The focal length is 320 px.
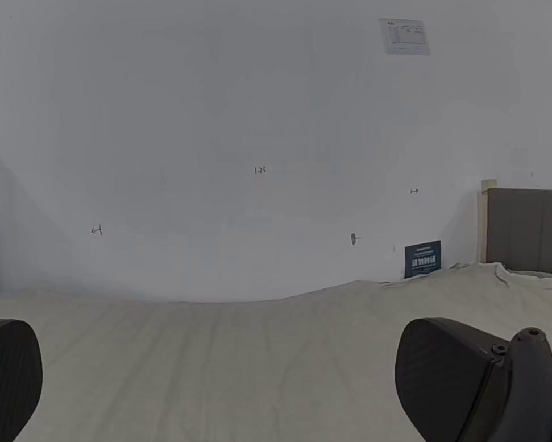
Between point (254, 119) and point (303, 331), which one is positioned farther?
point (254, 119)

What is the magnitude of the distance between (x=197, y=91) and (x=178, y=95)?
0.076 metres

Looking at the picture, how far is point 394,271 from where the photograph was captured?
4.185 ft

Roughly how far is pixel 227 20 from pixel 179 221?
80.3 cm

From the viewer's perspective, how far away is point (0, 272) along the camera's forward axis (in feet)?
3.601

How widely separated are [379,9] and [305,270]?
3.655ft

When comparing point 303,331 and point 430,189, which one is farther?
point 430,189

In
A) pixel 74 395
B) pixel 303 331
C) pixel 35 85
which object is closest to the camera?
pixel 74 395

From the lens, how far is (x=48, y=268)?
112.2cm

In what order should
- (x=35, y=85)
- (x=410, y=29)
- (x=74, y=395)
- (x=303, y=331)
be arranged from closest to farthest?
(x=74, y=395)
(x=303, y=331)
(x=35, y=85)
(x=410, y=29)

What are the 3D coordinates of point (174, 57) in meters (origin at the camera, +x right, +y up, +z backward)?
(-0.375, 0.620, -1.068)

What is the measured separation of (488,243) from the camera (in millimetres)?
1191

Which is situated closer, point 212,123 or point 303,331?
point 303,331

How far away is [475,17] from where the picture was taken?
3.888 feet

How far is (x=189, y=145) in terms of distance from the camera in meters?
1.123

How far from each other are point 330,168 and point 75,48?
3.789 feet

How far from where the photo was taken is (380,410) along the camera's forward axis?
0.527 metres

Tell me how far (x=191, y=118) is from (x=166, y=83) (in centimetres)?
16.9

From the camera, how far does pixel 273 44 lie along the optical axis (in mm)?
1105

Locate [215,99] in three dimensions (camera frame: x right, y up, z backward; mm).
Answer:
(-218, 445, -1110)

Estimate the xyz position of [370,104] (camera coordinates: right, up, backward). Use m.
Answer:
(0.384, 0.436, -1.180)

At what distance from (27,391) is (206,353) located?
0.760 metres

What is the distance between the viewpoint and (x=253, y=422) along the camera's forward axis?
20.34 inches
